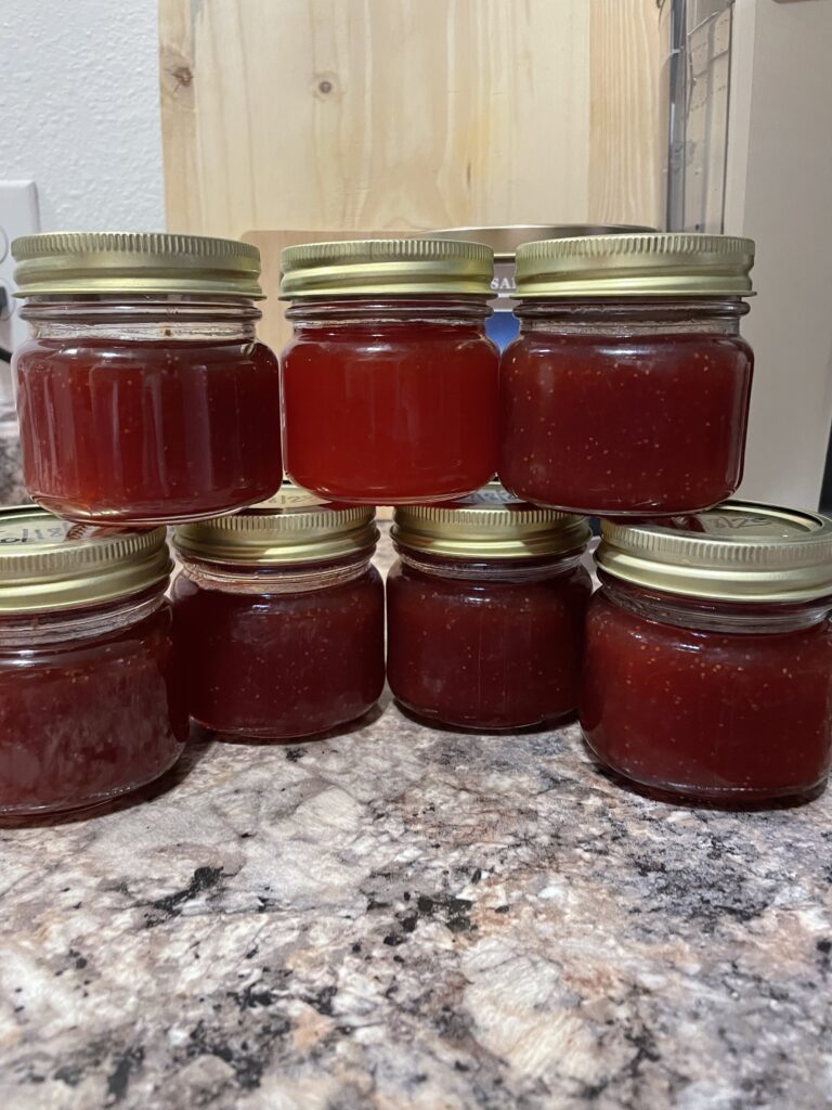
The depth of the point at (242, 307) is 467 millimetres.
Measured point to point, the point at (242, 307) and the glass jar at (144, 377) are 46 millimetres apart.
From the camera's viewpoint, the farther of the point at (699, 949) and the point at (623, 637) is the point at (623, 637).
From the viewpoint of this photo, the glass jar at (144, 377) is 437 millimetres away.
